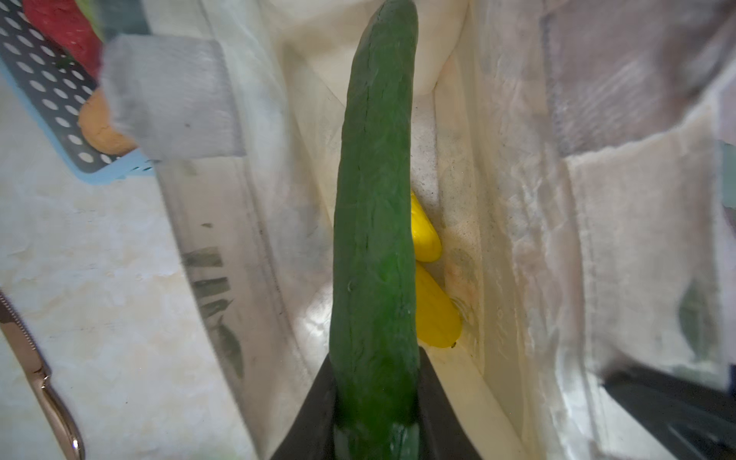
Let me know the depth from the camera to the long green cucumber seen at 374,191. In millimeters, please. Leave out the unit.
74
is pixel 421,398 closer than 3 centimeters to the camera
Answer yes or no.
No
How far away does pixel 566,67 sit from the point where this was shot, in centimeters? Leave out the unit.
7.3
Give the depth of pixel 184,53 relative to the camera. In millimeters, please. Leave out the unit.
84
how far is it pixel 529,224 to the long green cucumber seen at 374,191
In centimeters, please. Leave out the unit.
6.1
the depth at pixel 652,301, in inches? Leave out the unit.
2.8
